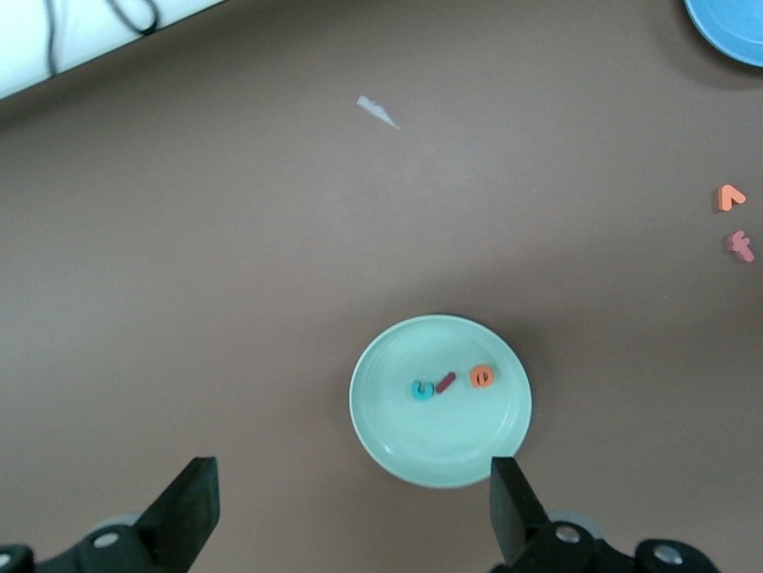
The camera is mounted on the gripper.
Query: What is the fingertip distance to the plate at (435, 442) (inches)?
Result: 15.2 in
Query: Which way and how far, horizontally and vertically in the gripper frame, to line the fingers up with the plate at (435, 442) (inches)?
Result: right: 2.7 in, then down: 5.6 in
